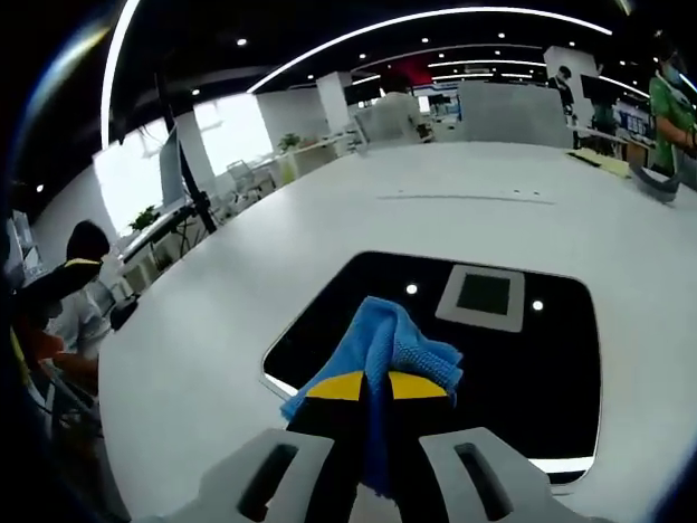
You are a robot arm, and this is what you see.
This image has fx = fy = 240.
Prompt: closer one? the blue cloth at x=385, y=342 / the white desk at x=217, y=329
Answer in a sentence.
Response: I'd say the blue cloth.

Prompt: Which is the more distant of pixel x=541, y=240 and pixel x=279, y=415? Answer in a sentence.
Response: I think pixel x=541, y=240.

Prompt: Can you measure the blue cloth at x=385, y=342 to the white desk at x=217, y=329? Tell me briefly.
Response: Looks like 0.193 meters.

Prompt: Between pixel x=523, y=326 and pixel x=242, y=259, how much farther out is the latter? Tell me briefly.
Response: Estimated 0.231 meters.

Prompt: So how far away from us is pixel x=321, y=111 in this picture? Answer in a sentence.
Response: The camera is 5.520 meters from pixel x=321, y=111.

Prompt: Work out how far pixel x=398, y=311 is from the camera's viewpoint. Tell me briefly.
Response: Around 0.135 meters.

